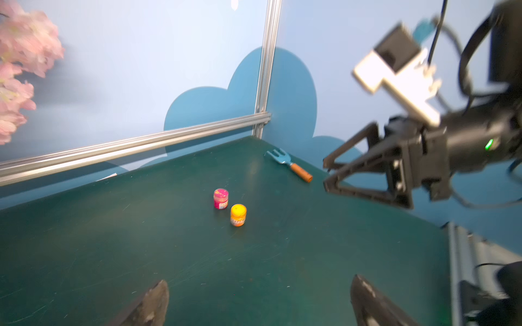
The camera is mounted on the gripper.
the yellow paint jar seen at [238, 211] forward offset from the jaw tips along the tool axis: 25 centimetres.
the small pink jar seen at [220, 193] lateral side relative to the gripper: Left.
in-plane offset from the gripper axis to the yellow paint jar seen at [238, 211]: Left by 4 centimetres, down by 14 centimetres.
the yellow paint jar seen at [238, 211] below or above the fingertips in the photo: Above.
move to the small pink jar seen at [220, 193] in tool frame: Left by 8 centimetres, down by 13 centimetres, forward by 29 centimetres.
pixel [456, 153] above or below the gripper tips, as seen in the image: Above.
